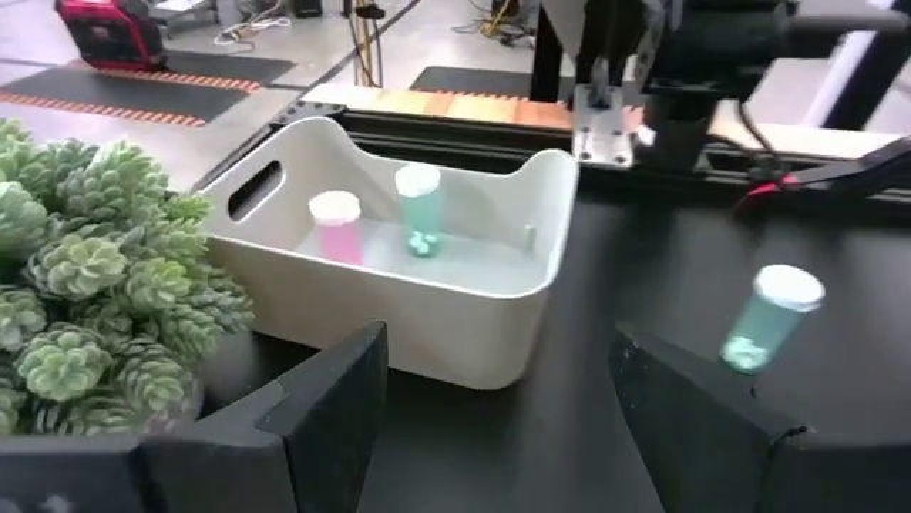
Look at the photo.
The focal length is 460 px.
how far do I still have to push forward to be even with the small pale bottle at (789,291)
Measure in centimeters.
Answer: 10.9
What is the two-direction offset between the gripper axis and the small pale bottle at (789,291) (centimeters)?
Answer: right: 15.1, down: 3.5
